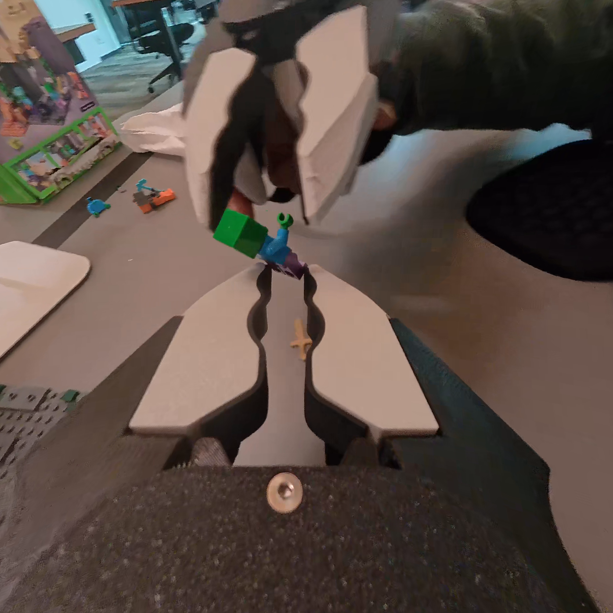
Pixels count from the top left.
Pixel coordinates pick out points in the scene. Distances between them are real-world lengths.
What distance is there between the point at (302, 66) and the point at (91, 328)?

Just about 252 millimeters.

Need depth of the point at (58, 192) from the camera.

399 millimeters.

What's the difference between how far the point at (158, 252) is and how far the point at (103, 372) is from the camera?

Close to 77 millimeters.

Tell me how far it is between the point at (331, 246) and the point at (79, 28).

About 2169 millimeters apart.

I'm wondering how far the point at (58, 192) is from the point at (158, 252).

Straight line: 257 millimeters.

Tell me how far into the scene the point at (302, 66) sits, measured from the camera.

111 millimeters.

